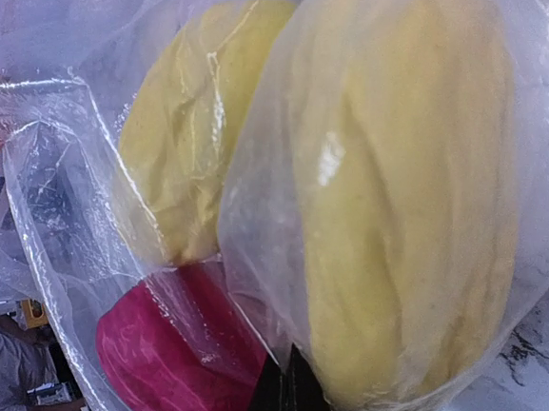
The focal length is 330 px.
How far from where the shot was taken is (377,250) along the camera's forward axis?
75 mm

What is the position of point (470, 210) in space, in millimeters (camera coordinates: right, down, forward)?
(50, 2, 73)

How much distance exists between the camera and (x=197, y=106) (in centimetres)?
10.9

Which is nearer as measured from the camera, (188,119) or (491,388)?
(491,388)

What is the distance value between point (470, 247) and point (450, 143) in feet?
0.09

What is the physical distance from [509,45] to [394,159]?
0.05 m

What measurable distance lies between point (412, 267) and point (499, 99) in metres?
0.05

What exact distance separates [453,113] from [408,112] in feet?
0.04

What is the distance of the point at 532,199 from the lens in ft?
0.22

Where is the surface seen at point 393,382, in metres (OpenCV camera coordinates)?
(0.031, 0.047, 0.074)

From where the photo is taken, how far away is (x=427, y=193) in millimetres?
73

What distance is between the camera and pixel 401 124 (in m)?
0.07

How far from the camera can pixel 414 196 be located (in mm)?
73

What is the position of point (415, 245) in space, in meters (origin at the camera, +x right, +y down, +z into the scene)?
(0.034, 0.010, 0.074)

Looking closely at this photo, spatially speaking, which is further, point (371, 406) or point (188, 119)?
point (188, 119)

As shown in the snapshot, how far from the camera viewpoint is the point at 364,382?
7.2cm

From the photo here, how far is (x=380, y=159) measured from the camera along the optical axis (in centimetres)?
7.4

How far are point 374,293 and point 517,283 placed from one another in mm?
43

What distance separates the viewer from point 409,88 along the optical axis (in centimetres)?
7.3

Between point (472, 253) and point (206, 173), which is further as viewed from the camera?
point (206, 173)
